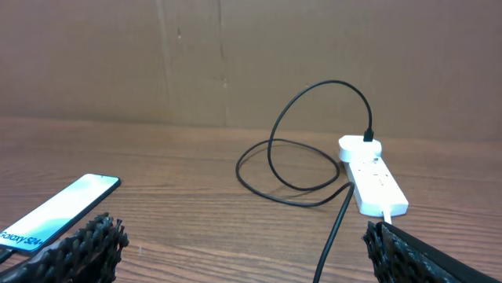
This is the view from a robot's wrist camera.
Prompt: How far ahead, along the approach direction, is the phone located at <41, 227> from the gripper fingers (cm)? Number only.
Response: 18.5

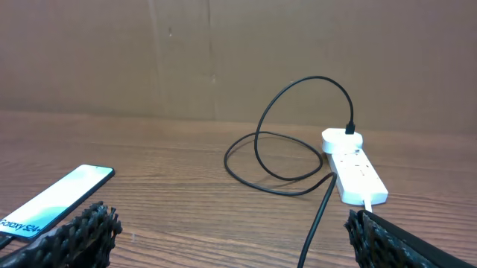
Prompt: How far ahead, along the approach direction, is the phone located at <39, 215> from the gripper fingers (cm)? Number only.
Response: 18.5

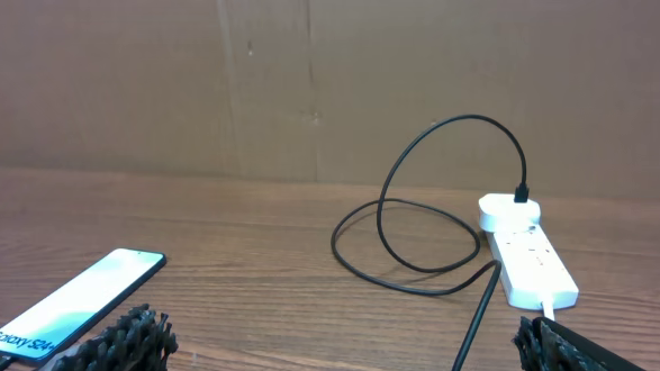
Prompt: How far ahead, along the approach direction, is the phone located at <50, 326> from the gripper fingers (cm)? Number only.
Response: 18.3

